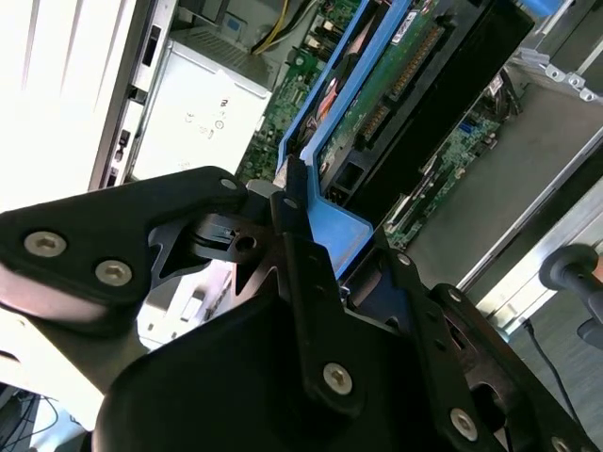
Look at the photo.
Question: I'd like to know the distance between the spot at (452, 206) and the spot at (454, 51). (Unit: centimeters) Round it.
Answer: 37 centimeters

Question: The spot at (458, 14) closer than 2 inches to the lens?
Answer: no

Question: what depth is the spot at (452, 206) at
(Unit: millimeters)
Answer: 451 millimeters

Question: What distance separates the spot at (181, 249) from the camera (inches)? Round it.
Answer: 4 inches

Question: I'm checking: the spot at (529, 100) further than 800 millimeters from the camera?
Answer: no

